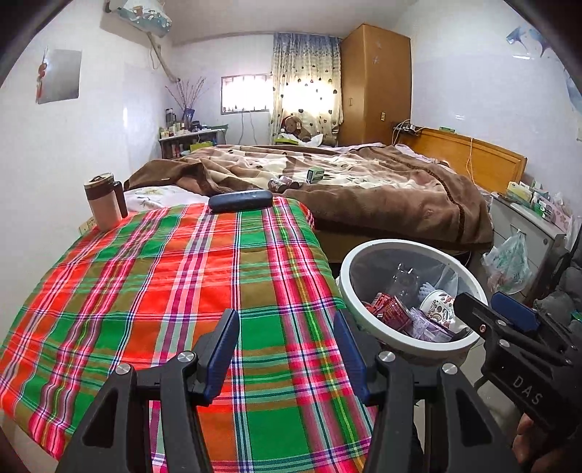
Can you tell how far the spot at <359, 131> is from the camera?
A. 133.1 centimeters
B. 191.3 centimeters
B
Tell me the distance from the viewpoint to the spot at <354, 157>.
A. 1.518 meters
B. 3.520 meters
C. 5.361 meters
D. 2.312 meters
A
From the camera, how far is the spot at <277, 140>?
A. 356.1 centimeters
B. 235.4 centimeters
B
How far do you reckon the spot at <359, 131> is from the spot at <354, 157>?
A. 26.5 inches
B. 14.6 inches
A
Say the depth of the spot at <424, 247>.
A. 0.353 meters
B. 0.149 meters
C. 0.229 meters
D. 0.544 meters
A
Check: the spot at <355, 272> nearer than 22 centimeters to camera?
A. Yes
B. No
B
